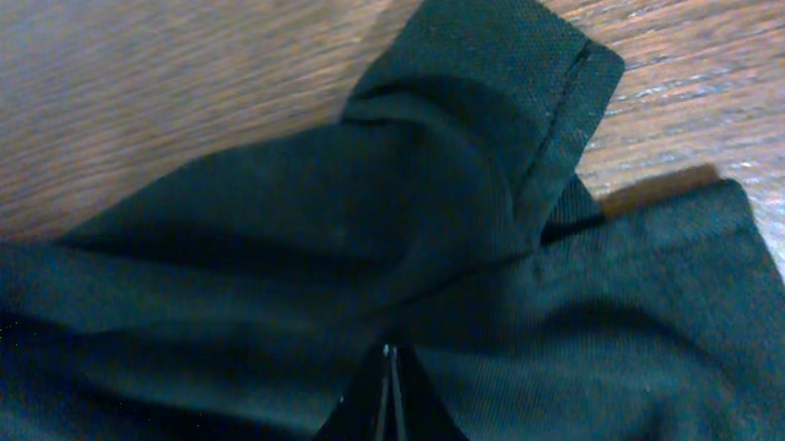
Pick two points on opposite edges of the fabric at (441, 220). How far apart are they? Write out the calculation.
Real size ≈ 19.1 cm
Edges: (90, 220), (753, 220)
Size in the image = 753 − 90 = 663 px
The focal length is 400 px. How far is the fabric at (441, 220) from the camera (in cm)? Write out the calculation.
Distance from the camera = focal length × real size / size in the image = 400 × 19.1 / 663 = 11.5 cm
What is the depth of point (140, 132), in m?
0.129
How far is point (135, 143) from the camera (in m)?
0.130
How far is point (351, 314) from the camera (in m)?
0.114
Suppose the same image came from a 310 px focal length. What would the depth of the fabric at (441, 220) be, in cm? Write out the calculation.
Distance from the camera = focal length × real size / size in the image = 310 × 19.1 / 663 = 8.9 cm
